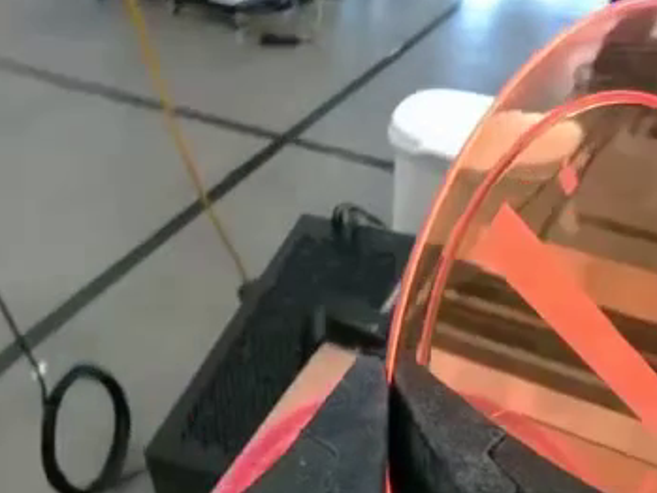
What's the camera depth reading for the translucent orange plate seen at 627,243 (feet)? Use a full sentence.
The depth of the translucent orange plate seen at 627,243 is 0.5 ft.
Give me the depth of the spot at 6,174. In feet, please. Use a full sentence.
From the lens, the spot at 6,174 is about 8.3 ft away.
distance from camera to the spot at 106,290 (feet)? Use a full sentence.
The depth of the spot at 106,290 is 6.4 ft.
Is the distance from the camera to the spot at 520,358 smaller than the distance from the camera to the spot at 10,159?
yes
